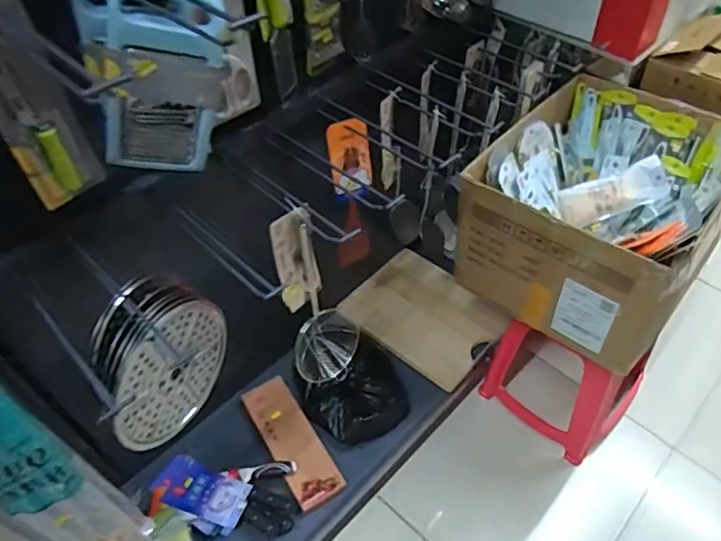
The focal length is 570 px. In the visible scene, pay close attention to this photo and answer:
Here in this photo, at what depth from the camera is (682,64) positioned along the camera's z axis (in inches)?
45.00

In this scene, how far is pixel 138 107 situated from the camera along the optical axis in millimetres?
742

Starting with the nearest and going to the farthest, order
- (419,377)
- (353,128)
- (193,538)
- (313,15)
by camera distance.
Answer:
(313,15)
(353,128)
(193,538)
(419,377)

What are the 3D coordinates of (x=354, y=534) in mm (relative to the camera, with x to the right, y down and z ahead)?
(-13, 633, 1367)

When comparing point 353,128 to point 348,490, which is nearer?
point 353,128

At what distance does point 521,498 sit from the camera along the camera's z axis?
1.397 meters

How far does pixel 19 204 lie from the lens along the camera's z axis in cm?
84.7

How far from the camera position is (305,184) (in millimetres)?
1339

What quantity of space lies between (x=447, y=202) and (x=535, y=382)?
0.580 metres

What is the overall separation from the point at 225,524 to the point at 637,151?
116.9cm

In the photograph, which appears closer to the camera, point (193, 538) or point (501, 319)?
point (193, 538)

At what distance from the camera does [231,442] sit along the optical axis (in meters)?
1.337

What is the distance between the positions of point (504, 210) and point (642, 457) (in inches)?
32.98

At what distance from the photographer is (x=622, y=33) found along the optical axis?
1138mm

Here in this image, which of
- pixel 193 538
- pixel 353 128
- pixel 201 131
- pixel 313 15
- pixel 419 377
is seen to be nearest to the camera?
pixel 201 131

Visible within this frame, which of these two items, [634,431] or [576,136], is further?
[634,431]

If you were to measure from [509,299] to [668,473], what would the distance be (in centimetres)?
68.3

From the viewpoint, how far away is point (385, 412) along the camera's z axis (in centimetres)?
132.9

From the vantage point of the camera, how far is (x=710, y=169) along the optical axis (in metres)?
1.092

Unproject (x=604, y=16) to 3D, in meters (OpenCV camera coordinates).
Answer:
(0.507, -0.528, 1.146)

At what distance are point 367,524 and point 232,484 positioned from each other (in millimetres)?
352

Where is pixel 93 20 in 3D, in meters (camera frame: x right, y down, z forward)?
(-0.301, -0.283, 0.668)

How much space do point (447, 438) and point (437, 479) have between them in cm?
10.1
